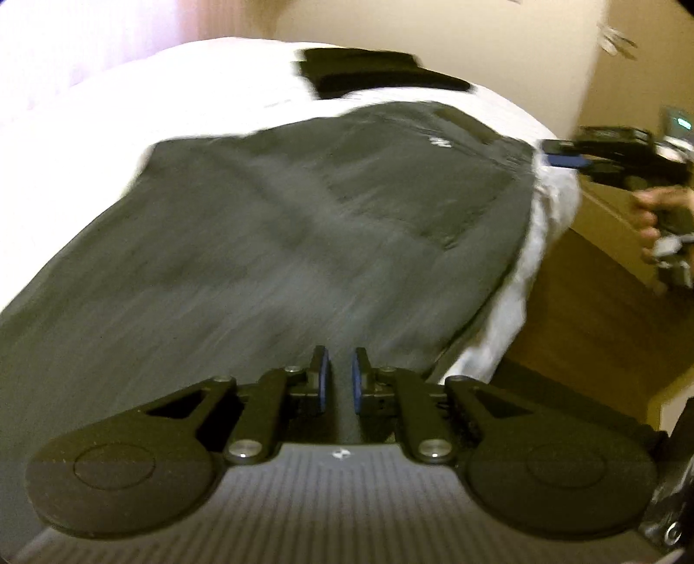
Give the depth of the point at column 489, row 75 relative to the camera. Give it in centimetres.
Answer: 121.2
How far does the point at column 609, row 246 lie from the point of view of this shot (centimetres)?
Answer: 123.9
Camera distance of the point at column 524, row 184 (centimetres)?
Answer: 25.3
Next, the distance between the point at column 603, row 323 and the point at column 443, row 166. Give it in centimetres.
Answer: 131.4
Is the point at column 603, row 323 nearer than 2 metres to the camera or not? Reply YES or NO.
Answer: YES.
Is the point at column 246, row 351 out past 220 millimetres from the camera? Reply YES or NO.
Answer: NO.
